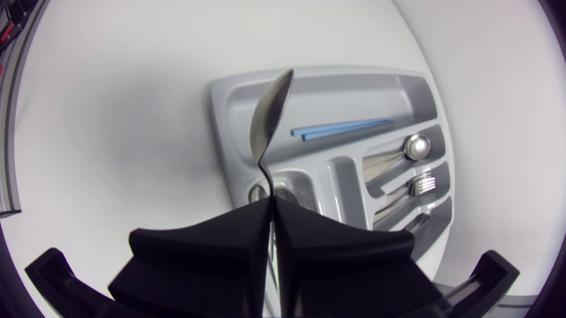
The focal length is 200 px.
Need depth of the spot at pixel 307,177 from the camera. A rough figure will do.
17 centimetres
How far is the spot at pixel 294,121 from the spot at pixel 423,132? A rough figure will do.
25 centimetres
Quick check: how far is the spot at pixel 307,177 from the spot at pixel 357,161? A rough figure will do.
6 centimetres
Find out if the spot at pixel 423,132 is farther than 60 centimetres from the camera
No
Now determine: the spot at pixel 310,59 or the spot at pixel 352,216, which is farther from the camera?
The spot at pixel 310,59
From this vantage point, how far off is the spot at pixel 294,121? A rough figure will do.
22 centimetres
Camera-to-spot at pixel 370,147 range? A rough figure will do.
19 centimetres
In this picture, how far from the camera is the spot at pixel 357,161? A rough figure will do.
19 centimetres
